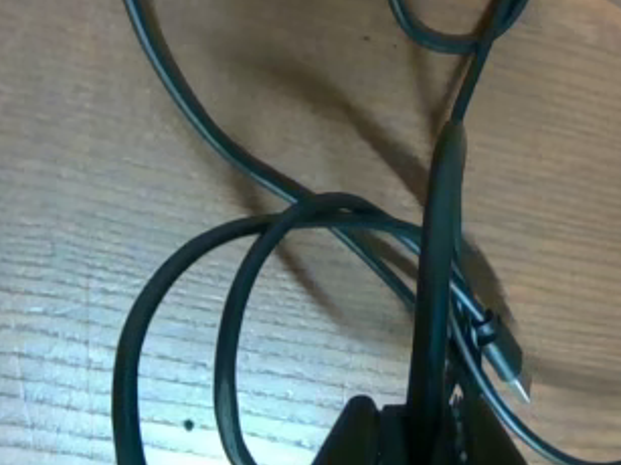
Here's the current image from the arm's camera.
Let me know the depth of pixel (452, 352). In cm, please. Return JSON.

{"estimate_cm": 23.2}

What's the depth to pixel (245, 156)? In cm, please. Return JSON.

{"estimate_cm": 22.0}

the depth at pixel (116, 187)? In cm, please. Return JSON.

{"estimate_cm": 21.8}

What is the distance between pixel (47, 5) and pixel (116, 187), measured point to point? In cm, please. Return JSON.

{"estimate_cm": 5.8}

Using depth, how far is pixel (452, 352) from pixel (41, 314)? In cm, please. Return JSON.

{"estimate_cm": 13.4}

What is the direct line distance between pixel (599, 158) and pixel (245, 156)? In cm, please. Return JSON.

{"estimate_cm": 13.2}

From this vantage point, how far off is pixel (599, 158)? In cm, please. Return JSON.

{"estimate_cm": 23.7}

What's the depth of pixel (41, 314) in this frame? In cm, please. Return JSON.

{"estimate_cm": 22.0}

